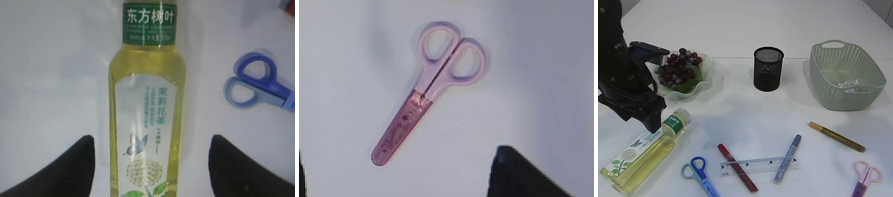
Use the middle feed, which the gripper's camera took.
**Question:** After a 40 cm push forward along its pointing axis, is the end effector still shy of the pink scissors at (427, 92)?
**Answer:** No

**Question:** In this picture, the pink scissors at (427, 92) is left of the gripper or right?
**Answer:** right

